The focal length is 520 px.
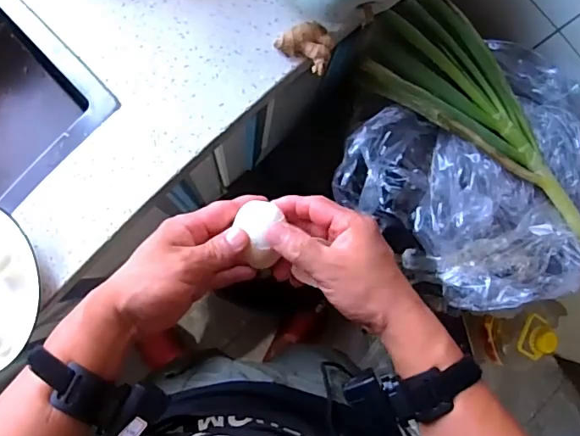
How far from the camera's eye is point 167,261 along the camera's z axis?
1.201ft

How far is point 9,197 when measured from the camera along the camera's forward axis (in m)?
0.521

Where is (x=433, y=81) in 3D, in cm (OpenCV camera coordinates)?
(17.9, -17.0, 61.3)

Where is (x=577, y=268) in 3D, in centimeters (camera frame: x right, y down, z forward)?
(38.2, 5.6, 61.0)

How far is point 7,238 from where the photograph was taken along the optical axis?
1.578 ft

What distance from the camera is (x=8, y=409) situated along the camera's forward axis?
304 millimetres

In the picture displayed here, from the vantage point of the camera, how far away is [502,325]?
4.434 ft

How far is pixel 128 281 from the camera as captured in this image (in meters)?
0.365

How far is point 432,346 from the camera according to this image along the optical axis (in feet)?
1.194

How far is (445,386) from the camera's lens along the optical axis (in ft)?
1.166

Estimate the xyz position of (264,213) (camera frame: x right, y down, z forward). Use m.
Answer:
(-0.020, -0.004, 0.404)

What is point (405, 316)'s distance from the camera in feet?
1.224
